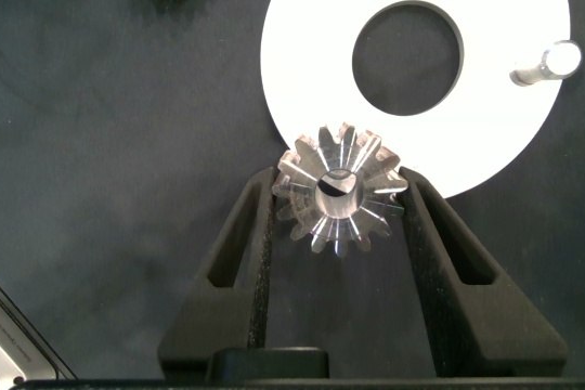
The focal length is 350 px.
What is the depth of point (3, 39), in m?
0.193
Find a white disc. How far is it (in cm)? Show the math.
Position in the image: (457, 141)
Opposite edges: (265, 98), (555, 98)
Apparent size = 555 - 265 = 290 px
Real size ≈ 13.3 cm
Distance from the camera = focal length · real size / apparent size = 350 · 13.3 / 290 = 16.1 cm
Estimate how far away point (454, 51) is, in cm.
16.3
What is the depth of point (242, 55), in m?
0.178
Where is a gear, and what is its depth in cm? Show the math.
Position in the image: (339, 182)
Opposite edges: (279, 174), (399, 206)
Apparent size = √((399 - 279)² + (206 - 174)²) = 124 px
Real size ≈ 3.9 cm
Distance from the camera = focal length · real size / apparent size = 350 · 3.9 / 124 = 11.0 cm
